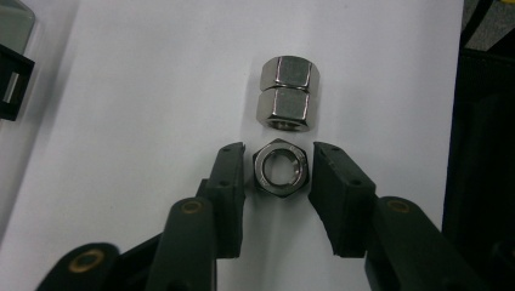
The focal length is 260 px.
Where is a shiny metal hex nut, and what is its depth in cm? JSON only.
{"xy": [287, 106], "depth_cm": 9.6}
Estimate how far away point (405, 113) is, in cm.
11.9
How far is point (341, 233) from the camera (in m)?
0.073
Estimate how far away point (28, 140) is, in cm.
11.3
